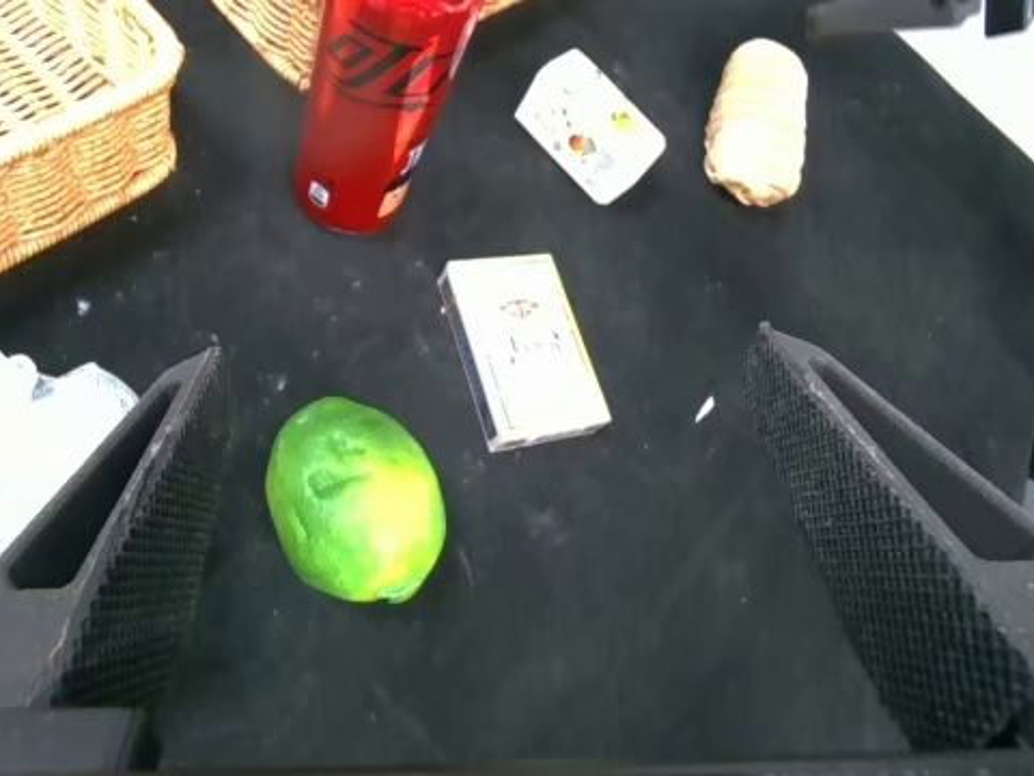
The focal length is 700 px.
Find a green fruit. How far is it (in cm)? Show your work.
Pixel: (352, 488)
Endpoints: (321, 399), (388, 599)
Size in pixels = sqrt((388 - 321)^2 + (599 - 399)^2) = 211 px
Physical size: about 7.9 cm
Distance = focal length * physical size / size in pixels = 700 * 7.9 / 211 = 26.2 cm
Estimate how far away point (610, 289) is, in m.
0.402
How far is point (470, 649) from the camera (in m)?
0.296
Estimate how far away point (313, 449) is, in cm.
25.5
